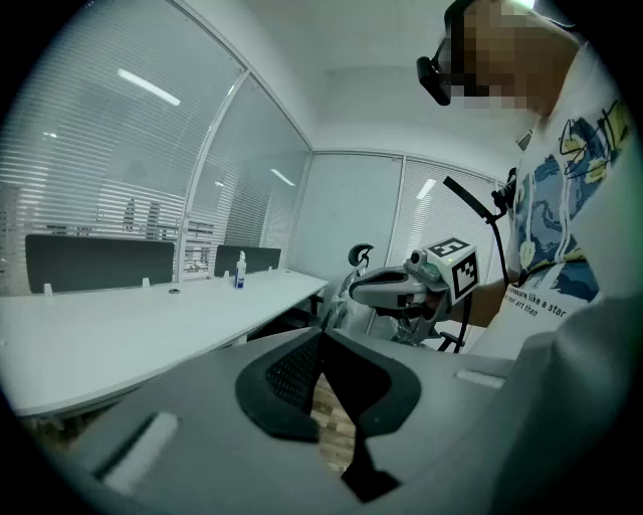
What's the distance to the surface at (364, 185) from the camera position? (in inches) 64.4
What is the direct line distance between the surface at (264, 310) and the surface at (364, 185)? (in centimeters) 161.6
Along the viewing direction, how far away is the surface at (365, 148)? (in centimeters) 160.9
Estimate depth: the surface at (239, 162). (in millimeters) 962
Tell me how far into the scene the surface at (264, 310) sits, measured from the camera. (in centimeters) 77.5
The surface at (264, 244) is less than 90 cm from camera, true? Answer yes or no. No
